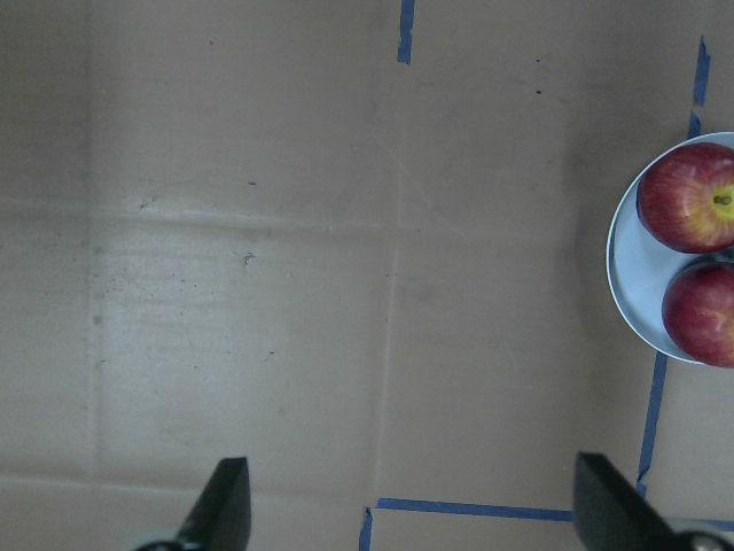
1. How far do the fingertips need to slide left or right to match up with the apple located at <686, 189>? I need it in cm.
Probably 20.2 centimetres to the right.
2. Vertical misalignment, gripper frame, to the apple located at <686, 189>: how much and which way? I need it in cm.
Offset is 9.6 centimetres up.
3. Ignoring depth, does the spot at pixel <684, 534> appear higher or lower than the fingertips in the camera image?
The spot at pixel <684, 534> is lower in the camera image.
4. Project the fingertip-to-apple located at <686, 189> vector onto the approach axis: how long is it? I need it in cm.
About 21.4 centimetres.
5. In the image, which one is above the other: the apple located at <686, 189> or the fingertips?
In the image, the apple located at <686, 189> is above the fingertips.
